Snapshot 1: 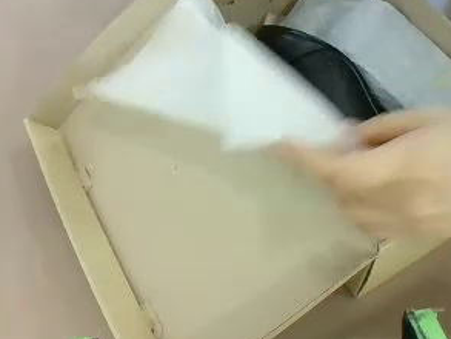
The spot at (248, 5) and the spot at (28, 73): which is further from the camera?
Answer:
spot at (28, 73)
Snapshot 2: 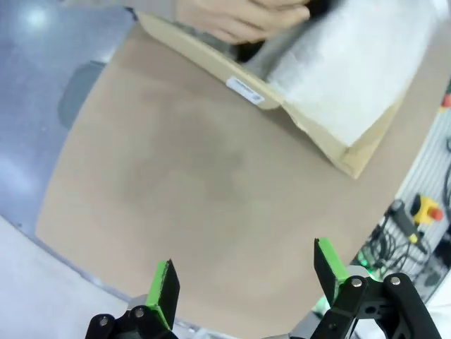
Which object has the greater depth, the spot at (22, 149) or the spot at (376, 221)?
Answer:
spot at (22, 149)
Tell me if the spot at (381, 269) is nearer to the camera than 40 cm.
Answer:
No.
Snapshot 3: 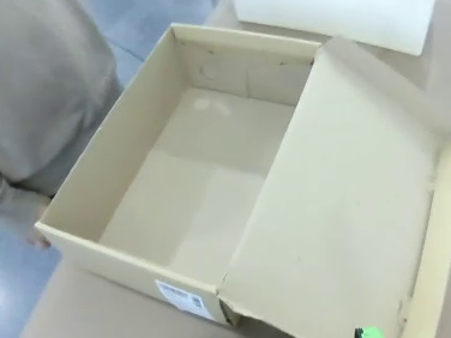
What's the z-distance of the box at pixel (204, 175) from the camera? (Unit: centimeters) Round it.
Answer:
58
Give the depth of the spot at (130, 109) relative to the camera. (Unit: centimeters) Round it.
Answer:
55
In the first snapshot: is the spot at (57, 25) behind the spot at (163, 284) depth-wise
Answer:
Yes.
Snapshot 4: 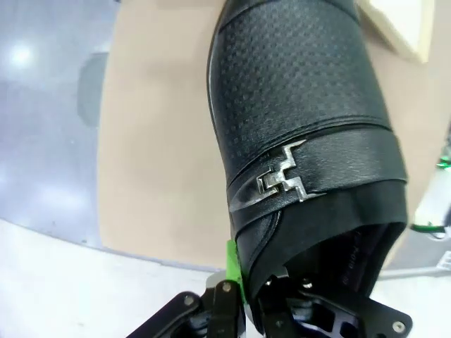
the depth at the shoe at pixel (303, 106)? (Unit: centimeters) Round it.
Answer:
10
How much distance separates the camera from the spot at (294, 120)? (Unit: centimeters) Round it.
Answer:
10
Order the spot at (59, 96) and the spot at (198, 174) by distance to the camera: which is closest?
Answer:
spot at (198, 174)
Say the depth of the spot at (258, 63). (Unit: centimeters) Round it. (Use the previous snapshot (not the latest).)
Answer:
59
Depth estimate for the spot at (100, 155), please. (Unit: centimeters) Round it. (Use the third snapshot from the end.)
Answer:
38
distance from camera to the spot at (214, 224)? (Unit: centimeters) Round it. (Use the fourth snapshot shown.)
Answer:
40
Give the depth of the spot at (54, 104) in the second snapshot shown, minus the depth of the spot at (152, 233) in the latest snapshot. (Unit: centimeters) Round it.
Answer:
67
